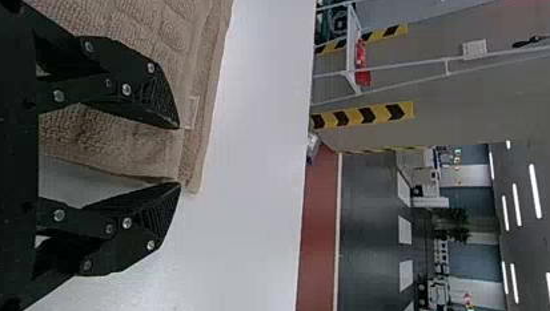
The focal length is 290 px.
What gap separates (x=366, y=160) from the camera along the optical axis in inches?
157.95

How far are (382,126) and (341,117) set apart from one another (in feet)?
1.063

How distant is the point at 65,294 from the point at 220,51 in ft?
0.662

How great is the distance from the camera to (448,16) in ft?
6.284

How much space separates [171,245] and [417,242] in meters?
9.703

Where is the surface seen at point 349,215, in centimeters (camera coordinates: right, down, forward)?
(82.3, 66.8, 317.5)

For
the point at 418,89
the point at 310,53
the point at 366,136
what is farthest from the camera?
the point at 366,136

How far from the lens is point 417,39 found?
1.980m

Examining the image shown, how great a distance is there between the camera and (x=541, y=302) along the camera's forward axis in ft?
22.479

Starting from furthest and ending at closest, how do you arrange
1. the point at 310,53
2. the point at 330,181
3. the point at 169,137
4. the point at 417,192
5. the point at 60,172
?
the point at 417,192 > the point at 330,181 > the point at 310,53 > the point at 169,137 > the point at 60,172

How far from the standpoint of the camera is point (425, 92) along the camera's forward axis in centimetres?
183.4

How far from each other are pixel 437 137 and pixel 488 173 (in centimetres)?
1280.4

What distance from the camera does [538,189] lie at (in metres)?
6.419

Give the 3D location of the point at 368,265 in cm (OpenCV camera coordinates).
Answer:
(122.0, 143.8, 375.3)

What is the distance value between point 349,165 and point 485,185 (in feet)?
40.271

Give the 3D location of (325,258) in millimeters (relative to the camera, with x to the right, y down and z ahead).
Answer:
(443, 903, 2521)

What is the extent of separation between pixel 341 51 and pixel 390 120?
70.5cm

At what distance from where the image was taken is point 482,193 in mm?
12313

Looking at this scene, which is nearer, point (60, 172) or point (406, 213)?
point (60, 172)

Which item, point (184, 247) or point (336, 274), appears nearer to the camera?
point (184, 247)

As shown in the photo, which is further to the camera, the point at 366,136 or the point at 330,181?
the point at 330,181

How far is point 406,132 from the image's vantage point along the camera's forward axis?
2199 mm

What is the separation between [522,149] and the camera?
7.466m
